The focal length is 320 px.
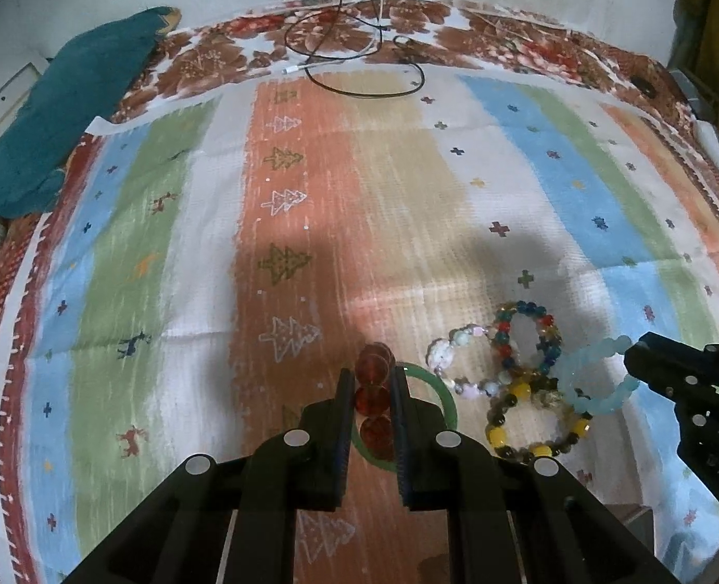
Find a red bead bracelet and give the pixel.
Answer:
(378, 398)

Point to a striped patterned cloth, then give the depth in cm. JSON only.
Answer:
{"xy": [418, 190], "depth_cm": 28.8}

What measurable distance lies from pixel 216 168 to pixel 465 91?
1.206 feet

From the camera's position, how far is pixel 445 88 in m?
0.398

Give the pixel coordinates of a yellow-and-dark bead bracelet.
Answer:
[537, 419]

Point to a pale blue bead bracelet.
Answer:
(595, 372)

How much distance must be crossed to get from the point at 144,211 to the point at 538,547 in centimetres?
39.2

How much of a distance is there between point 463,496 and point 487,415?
16.2 cm

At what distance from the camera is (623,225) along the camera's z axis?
276 mm

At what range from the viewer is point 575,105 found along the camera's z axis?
0.421 meters

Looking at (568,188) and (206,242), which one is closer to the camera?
(206,242)

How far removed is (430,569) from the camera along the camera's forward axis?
14.2cm

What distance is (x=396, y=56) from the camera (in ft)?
1.507

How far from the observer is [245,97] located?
1.269 ft

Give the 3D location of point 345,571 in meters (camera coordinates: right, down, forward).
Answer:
(-0.011, 0.170, 0.140)

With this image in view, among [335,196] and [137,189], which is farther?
[137,189]

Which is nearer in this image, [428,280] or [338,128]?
[428,280]

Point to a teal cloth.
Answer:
(64, 109)

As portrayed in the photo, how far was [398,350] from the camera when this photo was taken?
21.6cm

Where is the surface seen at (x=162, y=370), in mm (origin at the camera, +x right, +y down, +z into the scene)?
(-150, 58, 205)

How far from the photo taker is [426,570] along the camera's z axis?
0.465 feet

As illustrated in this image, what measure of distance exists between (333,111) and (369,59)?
204 mm
